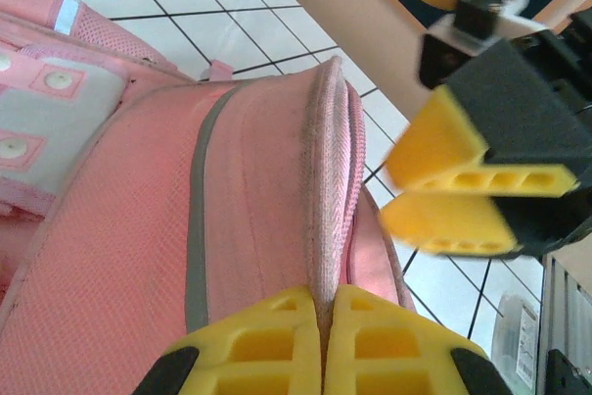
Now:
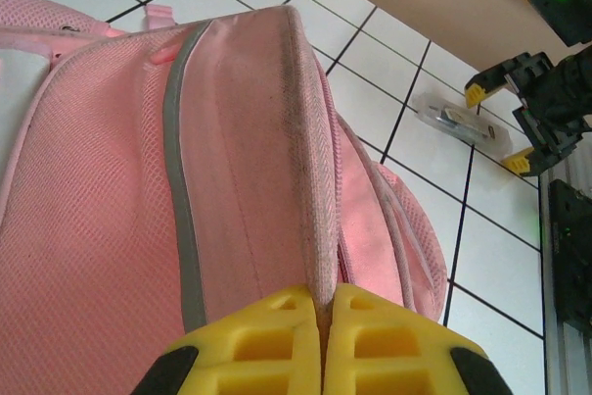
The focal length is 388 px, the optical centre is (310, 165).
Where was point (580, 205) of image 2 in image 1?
[576, 384]
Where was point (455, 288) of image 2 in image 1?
out of view
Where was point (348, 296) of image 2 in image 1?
on the gripper
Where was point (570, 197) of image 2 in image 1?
[567, 373]
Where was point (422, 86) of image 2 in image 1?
hidden
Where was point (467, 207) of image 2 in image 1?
hidden
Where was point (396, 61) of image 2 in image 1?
hidden
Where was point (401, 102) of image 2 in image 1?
hidden
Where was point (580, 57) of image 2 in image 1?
moved
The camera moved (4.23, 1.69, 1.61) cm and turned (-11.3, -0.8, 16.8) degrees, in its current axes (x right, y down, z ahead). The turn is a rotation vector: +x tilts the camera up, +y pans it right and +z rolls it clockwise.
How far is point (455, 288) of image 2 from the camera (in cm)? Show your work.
In image 1: out of view, so can't triangulate
Estimated depth ≈ 34.1 cm
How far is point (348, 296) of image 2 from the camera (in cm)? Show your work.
In image 1: it moves with the camera, so can't triangulate
Estimated depth ≈ 8.4 cm
